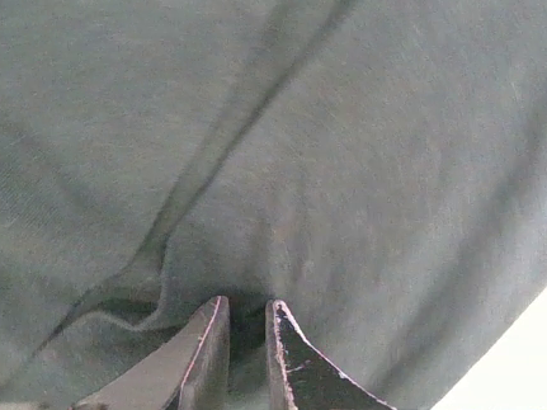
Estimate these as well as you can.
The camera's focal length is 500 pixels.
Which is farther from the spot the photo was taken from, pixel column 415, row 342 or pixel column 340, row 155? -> pixel column 415, row 342
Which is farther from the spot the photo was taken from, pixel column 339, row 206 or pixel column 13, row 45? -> pixel column 339, row 206
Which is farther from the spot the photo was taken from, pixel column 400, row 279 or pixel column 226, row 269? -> pixel column 400, row 279
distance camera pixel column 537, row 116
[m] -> 0.169
